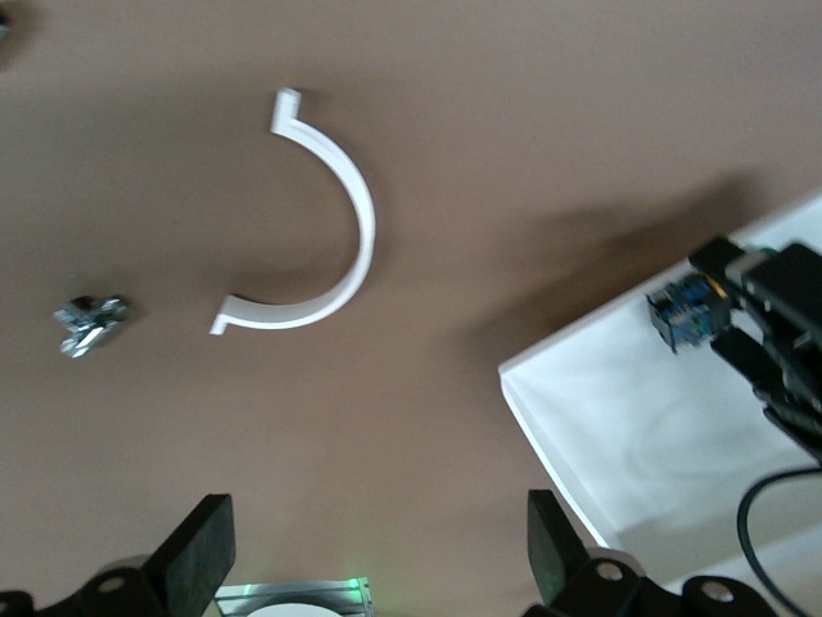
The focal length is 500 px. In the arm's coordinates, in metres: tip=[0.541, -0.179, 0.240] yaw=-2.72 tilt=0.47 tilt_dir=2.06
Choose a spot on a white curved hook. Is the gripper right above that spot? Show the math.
White curved hook: pixel (238, 311)
Where the gripper would land: (387, 226)
Gap right in the picture ≈ -0.119 m
Gap up in the picture ≈ -0.060 m
Picture right, in the arm's axes = (cos(yaw), sin(yaw)) = (cos(-2.72), sin(-2.72)) = (-0.912, -0.409)
Picture up, in the arm's axes = (-sin(yaw), cos(yaw)) = (0.409, -0.912)
Move = gap right × picture right + gap up × picture up = -0.119 × (-0.912, -0.409) + (-0.060) × (0.409, -0.912) = (0.084, 0.103) m
Target = tip + move = (0.541, -0.179) + (0.084, 0.103) = (0.625, -0.076) m
Length of the move = √(0.084² + 0.103²) = 0.133 m
Lined up (within 0.02 m)? 0.133 ≥ 0.02, so no
